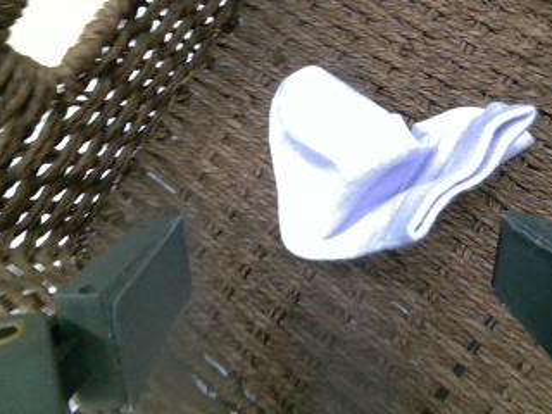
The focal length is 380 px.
Q1. Quick one: how much further out is pixel (242, 69) than pixel (397, 242)?
A1. My estimate is 8.3 centimetres.

Q2. Is pixel (535, 294) more remote from the camera than pixel (328, 107)? Reply YES or NO.
A2. NO.

Q3. So how far away from us is the folded pale lilac sock at (375, 183) in this picture?
A3. The camera is 13.7 centimetres from the folded pale lilac sock at (375, 183).

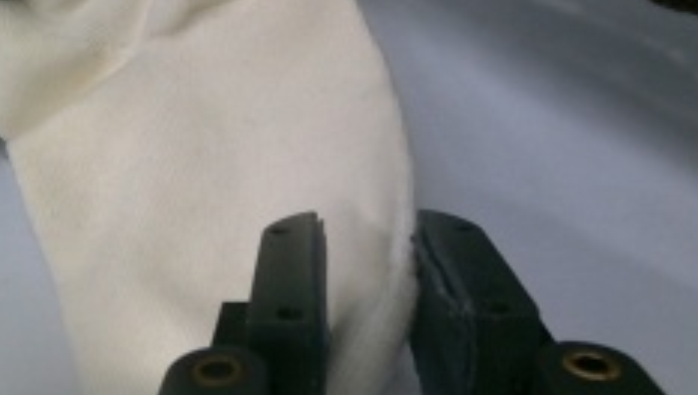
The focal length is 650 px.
Q4. Quick one: how much further out is pixel (510, 10) than pixel (408, 327)?
A4. My estimate is 7.0 centimetres.

Q5. Is pixel (178, 100) more remote from the camera than pixel (112, 336)? Reply YES or NO.
A5. YES.

Q6. So how far away from us is the sock at (202, 169) in this picture?
A6. The camera is 11.8 centimetres from the sock at (202, 169).

